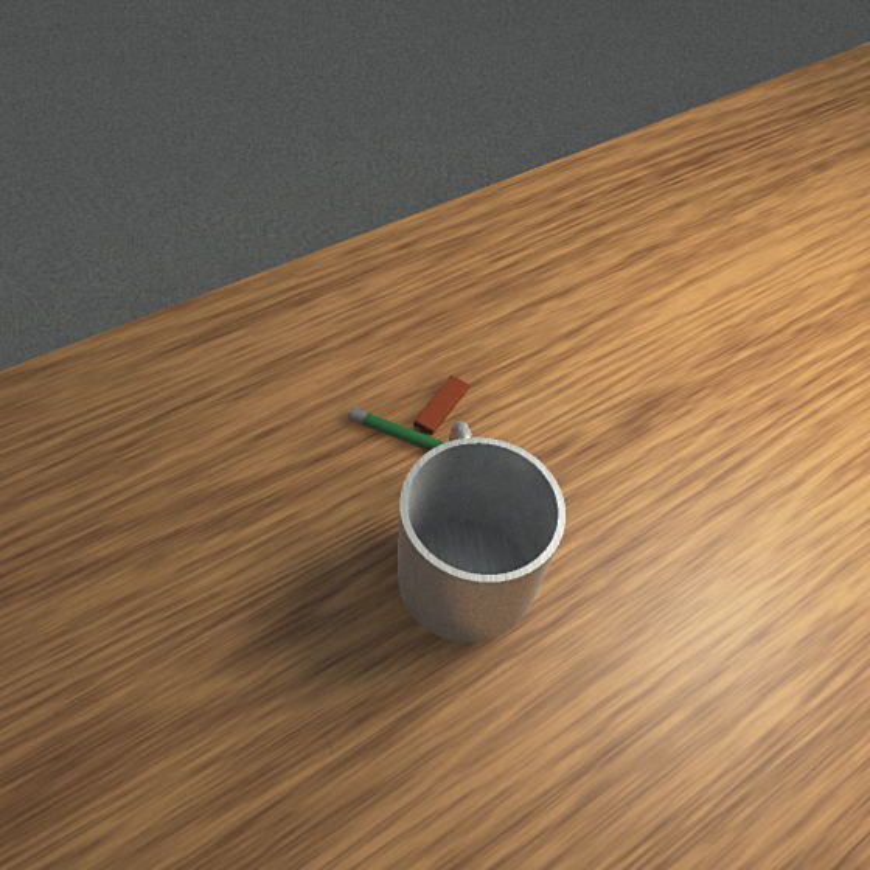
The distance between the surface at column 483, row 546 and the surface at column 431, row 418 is 11.1 centimetres.
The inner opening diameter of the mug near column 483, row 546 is 8.9 centimetres.
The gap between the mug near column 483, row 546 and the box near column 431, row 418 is 4.8 centimetres.
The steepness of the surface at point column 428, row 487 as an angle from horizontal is 89°.
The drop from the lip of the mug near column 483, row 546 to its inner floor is 9.3 centimetres.
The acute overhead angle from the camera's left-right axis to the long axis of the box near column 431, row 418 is 58°.
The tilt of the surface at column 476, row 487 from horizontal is 89°.
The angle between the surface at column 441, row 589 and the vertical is 1°.
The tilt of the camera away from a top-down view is 36°.
